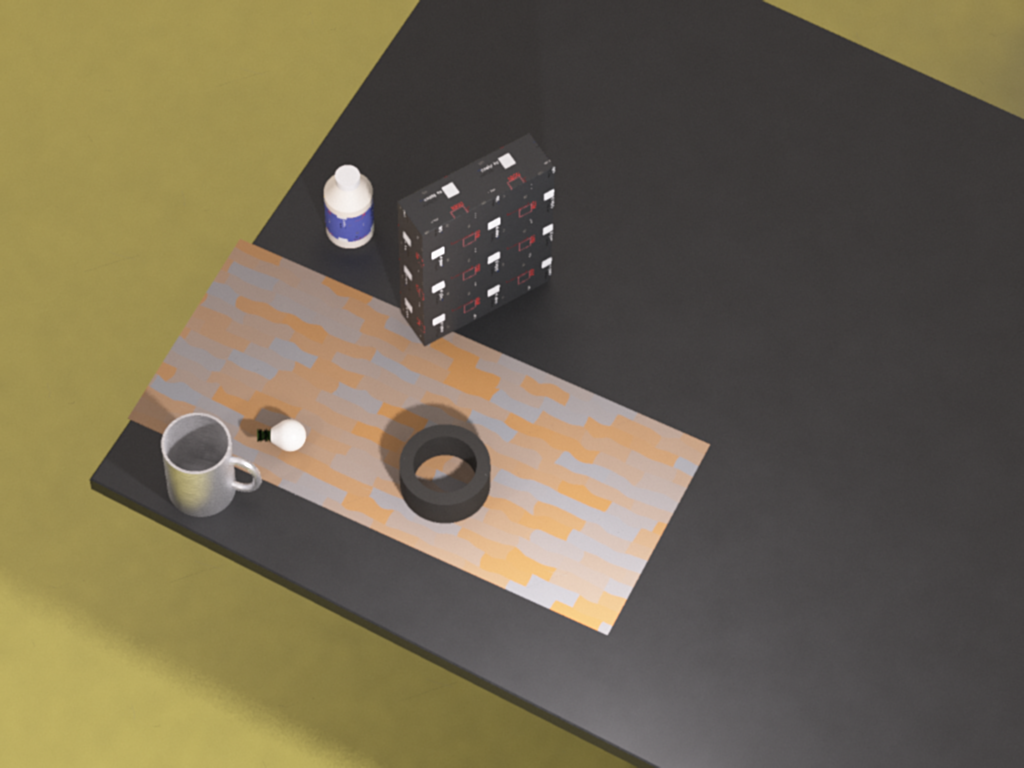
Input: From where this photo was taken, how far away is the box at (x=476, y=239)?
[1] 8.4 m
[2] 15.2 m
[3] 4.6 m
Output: [3] 4.6 m
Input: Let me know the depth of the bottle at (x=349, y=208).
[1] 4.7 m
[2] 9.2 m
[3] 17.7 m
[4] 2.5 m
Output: [1] 4.7 m
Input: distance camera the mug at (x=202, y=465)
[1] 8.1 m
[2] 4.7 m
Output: [2] 4.7 m
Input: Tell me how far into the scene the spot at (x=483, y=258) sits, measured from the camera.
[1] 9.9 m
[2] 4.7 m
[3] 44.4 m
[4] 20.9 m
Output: [2] 4.7 m
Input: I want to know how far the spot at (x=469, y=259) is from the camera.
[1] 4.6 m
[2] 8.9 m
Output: [1] 4.6 m
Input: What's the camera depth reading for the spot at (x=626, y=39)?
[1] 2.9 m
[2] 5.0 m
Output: [2] 5.0 m
